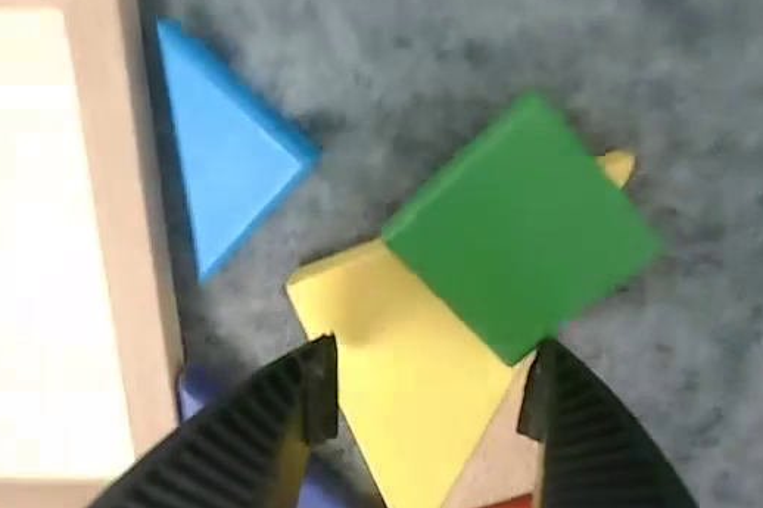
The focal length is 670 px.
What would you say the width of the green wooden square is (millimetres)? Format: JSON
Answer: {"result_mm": 34}
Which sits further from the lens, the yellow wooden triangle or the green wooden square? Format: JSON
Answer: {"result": "yellow wooden triangle"}
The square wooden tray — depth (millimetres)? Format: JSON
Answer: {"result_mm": 120}
